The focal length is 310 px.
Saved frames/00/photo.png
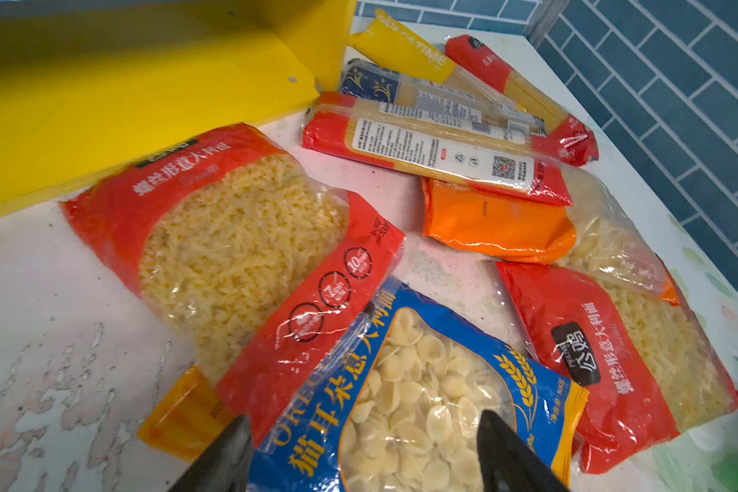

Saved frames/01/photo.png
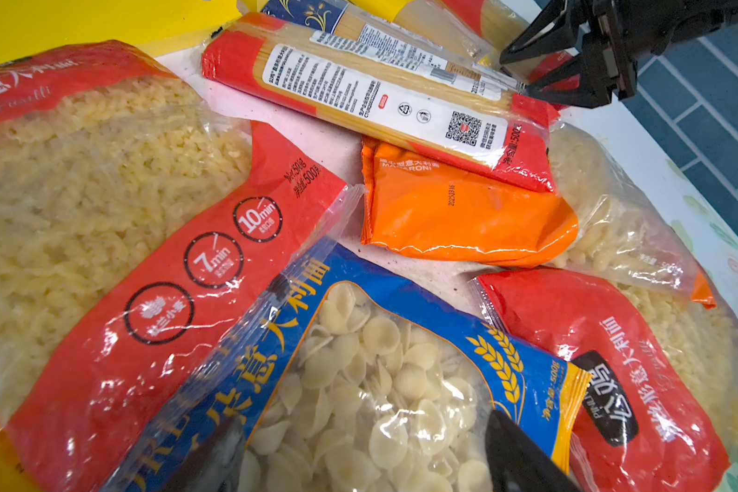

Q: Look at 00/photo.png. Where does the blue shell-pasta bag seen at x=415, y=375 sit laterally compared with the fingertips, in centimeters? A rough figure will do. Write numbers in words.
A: four centimetres to the right
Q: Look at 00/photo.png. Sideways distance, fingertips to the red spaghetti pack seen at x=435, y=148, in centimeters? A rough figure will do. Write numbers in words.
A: eight centimetres to the right
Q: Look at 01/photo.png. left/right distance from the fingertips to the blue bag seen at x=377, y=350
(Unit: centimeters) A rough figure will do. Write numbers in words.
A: one centimetre to the right
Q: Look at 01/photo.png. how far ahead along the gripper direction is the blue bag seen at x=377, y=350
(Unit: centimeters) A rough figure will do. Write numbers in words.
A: seven centimetres
